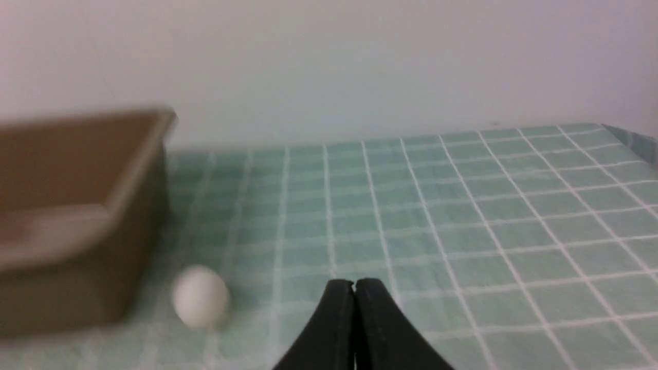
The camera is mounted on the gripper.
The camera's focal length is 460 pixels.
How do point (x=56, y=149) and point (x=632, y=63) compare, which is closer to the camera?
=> Point (x=56, y=149)
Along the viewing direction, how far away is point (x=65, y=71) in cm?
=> 55.6 cm
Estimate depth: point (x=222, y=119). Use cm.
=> 59.4 cm
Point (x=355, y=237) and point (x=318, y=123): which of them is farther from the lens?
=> Point (x=318, y=123)
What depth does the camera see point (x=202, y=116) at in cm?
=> 59.2 cm
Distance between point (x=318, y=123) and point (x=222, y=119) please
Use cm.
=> 12.2 cm
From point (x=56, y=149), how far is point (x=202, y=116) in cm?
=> 17.1 cm
